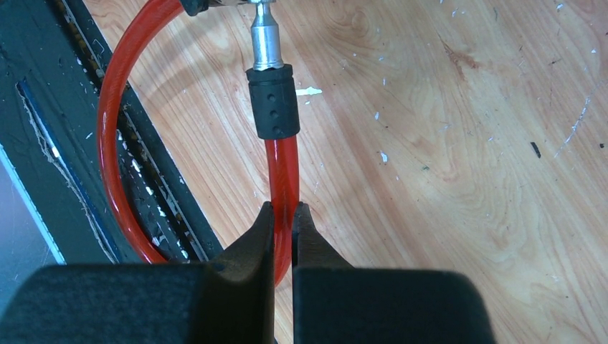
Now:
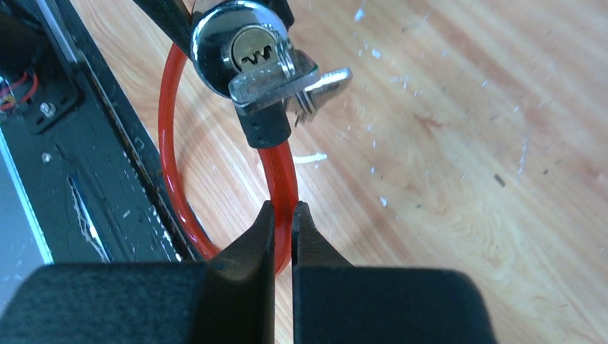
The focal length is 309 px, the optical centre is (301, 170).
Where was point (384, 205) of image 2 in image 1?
[384, 161]
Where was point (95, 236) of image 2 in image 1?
[58, 156]
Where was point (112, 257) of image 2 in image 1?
[81, 182]
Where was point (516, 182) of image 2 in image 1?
[557, 154]
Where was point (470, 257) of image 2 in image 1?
[473, 234]
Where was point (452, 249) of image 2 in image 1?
[453, 222]
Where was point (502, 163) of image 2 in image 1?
[547, 128]
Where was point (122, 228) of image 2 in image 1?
[86, 150]
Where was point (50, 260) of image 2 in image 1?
[16, 177]
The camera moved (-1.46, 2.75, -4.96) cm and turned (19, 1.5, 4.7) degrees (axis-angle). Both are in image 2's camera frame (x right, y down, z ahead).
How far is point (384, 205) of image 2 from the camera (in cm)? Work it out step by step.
In image 1: (384, 161)
Lens distortion: small
Corrected for the turn = (384, 161) rotated by (-19, -1.5, -4.7) degrees = (382, 259)
Shift in y = 259 − 205 = 54 px
Pixels from centre = 259 − 170 = 89 px
Depth = (focal length × move down − pixels from centre × move ahead) / shift = (309 × 2.75 − 89 × (-4.96)) / 54 = (849.75 − (-441.44)) / 54 = 1291.19 / 54 = 23.9 cm
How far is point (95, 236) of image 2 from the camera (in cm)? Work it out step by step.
In image 1: (58, 156)
Lens distortion: small
Corrected for the turn = (58, 156) rotated by (-19, -1.5, -4.7) degrees = (35, 284)
Shift in x = 35 − 95 = -60 px
Pixels from centre = 35 − 301 = -266 px
Depth = (focal length × move right − pixels from centre × move ahead) / shift = (309 × (-1.46) − (-266) × (-4.96)) / (-60) = (-451.14 − 1319.36) / (-60) = -1770.5 / (-60) = 29.5 cm
